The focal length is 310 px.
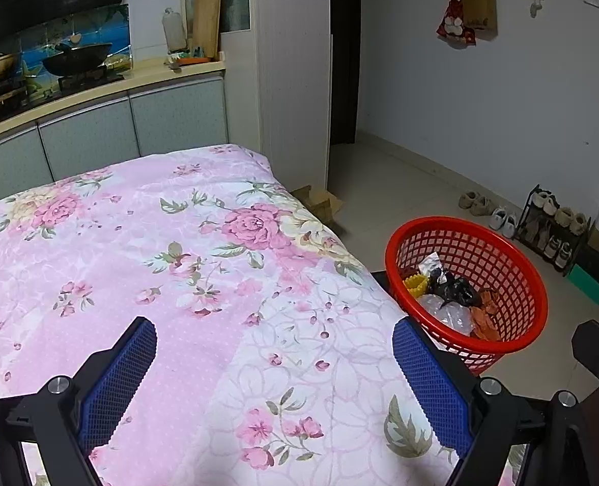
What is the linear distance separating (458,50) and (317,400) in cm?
209.1

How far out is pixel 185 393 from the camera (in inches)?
7.11

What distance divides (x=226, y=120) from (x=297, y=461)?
50.18 inches

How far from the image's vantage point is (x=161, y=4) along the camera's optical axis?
1.152 m

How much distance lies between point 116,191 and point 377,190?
1.646 metres

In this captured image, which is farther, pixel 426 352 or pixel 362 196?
pixel 362 196

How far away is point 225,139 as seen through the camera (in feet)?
4.117

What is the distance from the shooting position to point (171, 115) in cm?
105.9

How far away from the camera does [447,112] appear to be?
1.786 meters

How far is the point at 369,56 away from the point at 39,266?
2.457m

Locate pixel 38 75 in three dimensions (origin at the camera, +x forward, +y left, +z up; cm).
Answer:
(96.3, 125.7, 82.9)

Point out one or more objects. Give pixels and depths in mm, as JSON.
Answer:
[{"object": "pink floral cloth", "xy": [150, 265], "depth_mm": 277}, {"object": "kitchen counter", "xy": [79, 97], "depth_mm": 805}]

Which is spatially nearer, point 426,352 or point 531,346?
point 426,352

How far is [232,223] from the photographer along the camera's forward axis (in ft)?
1.078

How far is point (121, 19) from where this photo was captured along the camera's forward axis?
3.547 feet

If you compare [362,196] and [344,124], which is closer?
[362,196]

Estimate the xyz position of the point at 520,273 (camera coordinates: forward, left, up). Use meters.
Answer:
(0.327, -0.283, -0.039)

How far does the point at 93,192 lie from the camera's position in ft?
1.247
